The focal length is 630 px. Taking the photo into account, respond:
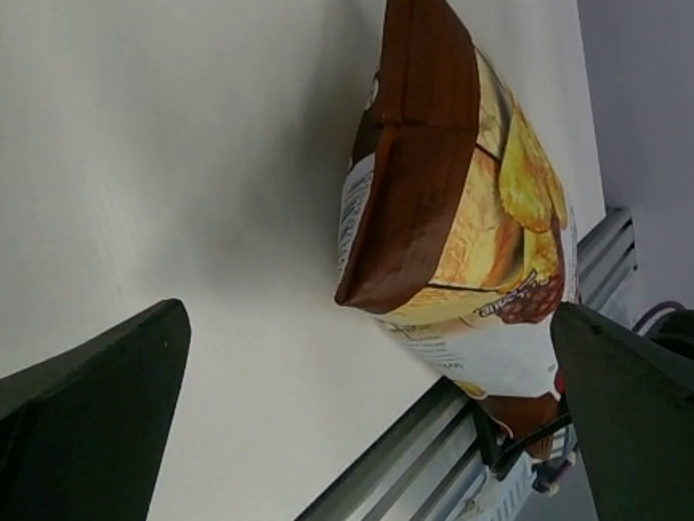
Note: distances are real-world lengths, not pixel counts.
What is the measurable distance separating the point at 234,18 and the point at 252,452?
192mm

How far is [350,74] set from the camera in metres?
0.332

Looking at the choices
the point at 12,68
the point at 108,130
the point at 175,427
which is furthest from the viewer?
the point at 175,427

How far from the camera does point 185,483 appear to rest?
0.255m

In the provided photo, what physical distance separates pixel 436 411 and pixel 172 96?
0.250 metres

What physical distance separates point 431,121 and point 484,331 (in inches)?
4.68

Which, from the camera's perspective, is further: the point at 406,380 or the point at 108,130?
the point at 406,380

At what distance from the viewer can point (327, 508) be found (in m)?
0.320

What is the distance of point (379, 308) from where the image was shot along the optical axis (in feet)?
0.823

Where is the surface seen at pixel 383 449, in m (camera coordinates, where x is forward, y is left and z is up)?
(0.355, -0.021, -0.106)

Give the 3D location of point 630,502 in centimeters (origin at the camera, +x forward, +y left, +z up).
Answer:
(10.8, -5.0, -4.3)

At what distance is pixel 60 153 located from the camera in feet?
0.710

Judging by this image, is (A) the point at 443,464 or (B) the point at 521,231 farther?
(A) the point at 443,464

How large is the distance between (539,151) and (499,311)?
0.091 metres

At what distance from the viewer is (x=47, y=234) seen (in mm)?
213

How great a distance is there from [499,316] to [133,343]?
23.3 centimetres

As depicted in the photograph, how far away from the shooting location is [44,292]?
0.213 metres

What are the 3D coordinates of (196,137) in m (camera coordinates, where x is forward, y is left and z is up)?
(0.258, 0.062, 0.051)

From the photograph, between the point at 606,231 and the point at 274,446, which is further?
the point at 606,231

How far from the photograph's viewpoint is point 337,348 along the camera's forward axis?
0.323 meters

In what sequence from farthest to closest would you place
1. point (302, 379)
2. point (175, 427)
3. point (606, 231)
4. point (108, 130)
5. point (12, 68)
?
point (606, 231) > point (302, 379) > point (175, 427) > point (108, 130) > point (12, 68)

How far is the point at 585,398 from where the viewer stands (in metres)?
0.131

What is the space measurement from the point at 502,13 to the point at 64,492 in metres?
0.466
